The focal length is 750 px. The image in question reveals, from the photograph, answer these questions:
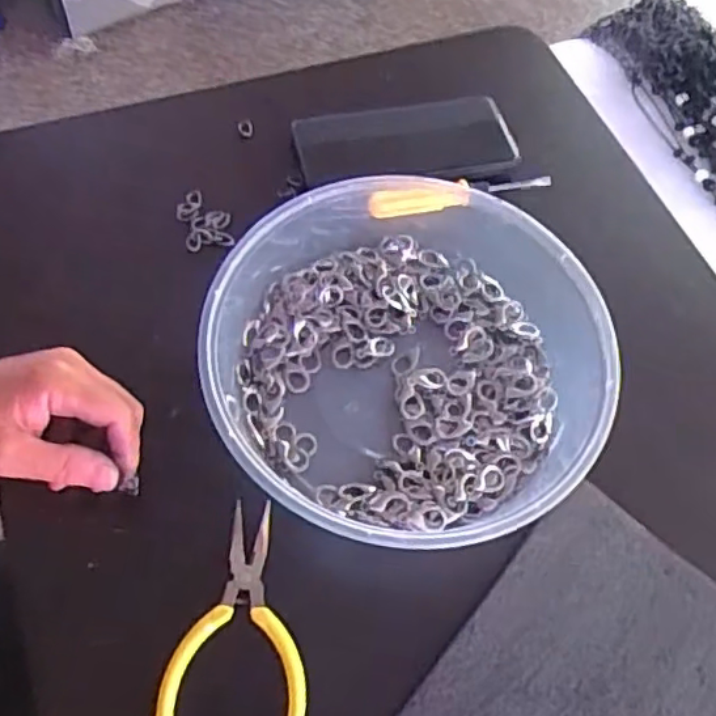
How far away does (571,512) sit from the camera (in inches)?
17.11

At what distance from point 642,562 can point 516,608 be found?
80mm

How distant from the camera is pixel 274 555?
442 millimetres

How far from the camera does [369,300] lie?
0.501m

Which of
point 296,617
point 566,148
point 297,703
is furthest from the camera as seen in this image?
point 566,148

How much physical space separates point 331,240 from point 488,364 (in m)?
0.140

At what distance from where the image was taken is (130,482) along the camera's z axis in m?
0.413

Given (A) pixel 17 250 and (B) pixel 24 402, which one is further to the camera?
(A) pixel 17 250

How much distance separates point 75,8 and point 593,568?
1.613 metres

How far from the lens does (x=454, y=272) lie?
51.7cm

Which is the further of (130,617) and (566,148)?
(566,148)

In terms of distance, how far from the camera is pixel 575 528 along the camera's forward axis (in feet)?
1.417

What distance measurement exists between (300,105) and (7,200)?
22.6 cm

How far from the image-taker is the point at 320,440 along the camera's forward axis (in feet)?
1.519

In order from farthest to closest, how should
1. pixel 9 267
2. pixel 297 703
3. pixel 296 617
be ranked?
pixel 9 267 > pixel 296 617 > pixel 297 703

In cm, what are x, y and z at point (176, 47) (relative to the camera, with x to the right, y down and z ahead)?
(-41.4, -70.6, 169.7)

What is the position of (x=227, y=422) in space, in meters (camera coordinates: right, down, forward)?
(-0.070, 0.034, 0.403)

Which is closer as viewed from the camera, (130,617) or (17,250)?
(130,617)

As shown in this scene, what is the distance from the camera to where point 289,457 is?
1.473 ft

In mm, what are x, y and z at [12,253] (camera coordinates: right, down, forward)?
(-238, -72, 519)

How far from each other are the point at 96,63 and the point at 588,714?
1664 millimetres

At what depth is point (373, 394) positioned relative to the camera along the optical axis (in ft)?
1.565

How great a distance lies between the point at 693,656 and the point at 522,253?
0.256m
